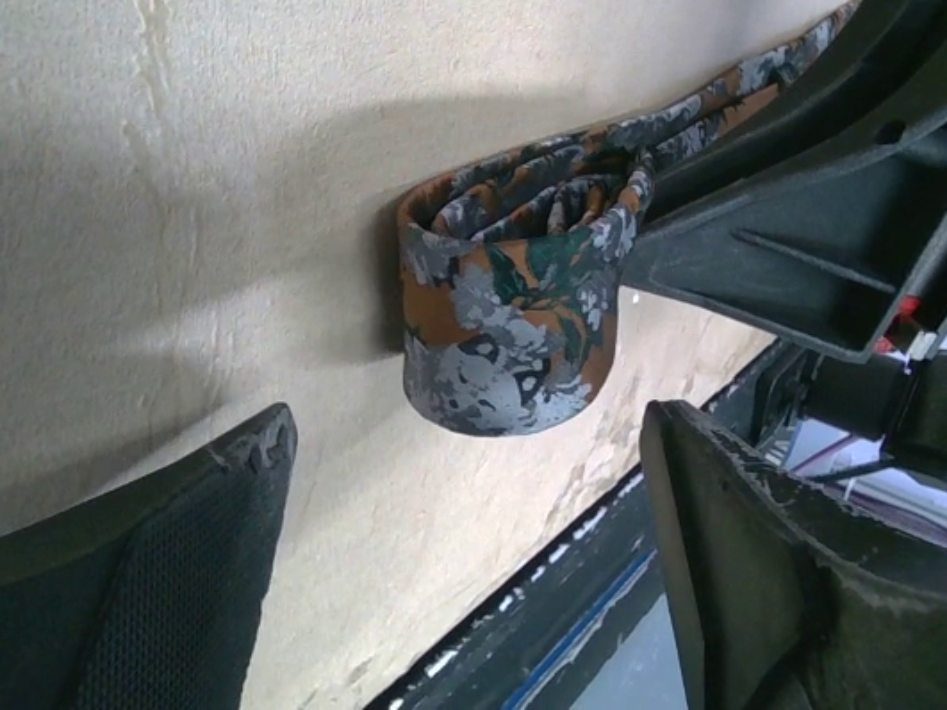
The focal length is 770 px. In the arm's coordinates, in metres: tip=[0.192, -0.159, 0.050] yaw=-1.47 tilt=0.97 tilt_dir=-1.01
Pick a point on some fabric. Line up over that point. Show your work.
Fabric: at (530, 286)
Going straight down, the gripper lands at: (329, 346)
Gap right in the image: about 0.022 m
Gap up in the image: about 0.018 m
Image right, in the arm's axes = (cos(yaw), sin(yaw)) = (cos(-1.47), sin(-1.47)) = (0.101, -0.995)
Image up, in the arm's axes = (-sin(yaw), cos(yaw)) = (0.995, 0.101)
Move = gap right * image right + gap up * image up = 0.022 * (0.101, -0.995) + 0.018 * (0.995, 0.101) = (0.020, -0.020) m
New position = tip + move = (0.192, -0.159) + (0.020, -0.020) = (0.212, -0.179) m
Length of the move = sqrt(0.020^2 + (-0.020)^2) = 0.028 m
Lined up before moving (within 0.02 m)? 0.028 >= 0.02, so no
